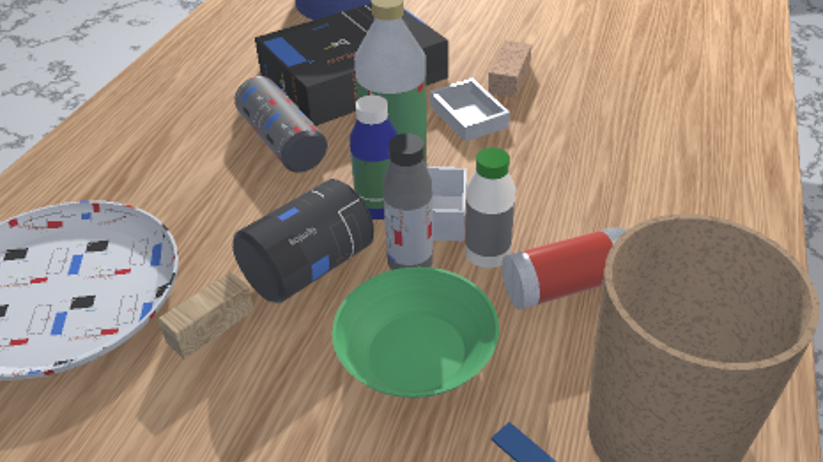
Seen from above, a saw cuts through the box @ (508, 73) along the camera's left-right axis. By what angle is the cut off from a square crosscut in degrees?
about 20°
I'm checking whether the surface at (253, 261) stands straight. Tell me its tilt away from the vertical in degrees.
about 1°
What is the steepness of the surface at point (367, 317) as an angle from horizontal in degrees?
about 49°
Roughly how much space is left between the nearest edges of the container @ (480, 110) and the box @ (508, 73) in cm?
about 1.6 cm
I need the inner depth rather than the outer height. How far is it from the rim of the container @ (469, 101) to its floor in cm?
about 1.7 cm
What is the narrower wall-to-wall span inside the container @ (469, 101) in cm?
about 5.2 cm
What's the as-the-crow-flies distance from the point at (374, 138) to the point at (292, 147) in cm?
about 12.7 cm
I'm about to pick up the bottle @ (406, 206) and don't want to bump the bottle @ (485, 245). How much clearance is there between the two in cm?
about 3.2 cm
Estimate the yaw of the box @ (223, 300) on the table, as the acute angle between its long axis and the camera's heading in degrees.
about 45°
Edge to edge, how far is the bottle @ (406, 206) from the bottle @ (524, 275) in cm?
about 6.9 cm
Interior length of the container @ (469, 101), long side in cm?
about 7.6 cm
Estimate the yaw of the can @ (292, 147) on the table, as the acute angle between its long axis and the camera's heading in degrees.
about 31°
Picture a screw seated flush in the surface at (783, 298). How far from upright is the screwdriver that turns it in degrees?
about 88°
